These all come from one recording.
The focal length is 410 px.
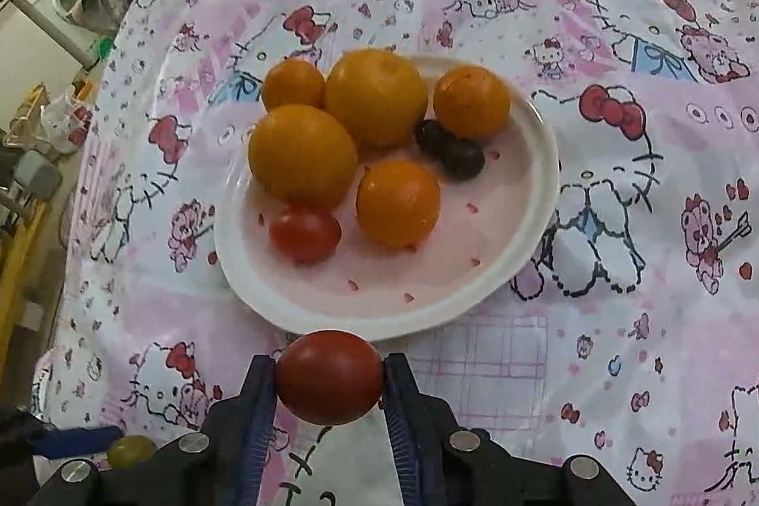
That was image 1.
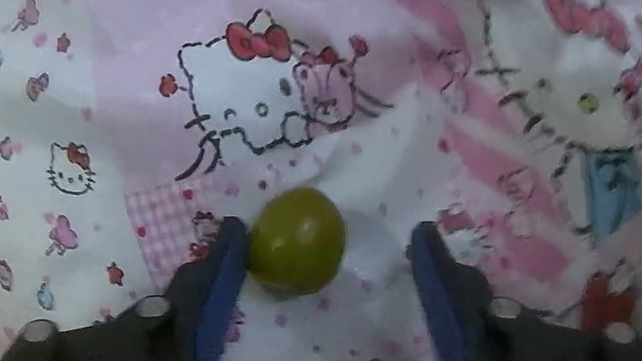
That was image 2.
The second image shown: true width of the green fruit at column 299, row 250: 1.2 inches
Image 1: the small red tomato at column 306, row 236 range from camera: 8.4 inches
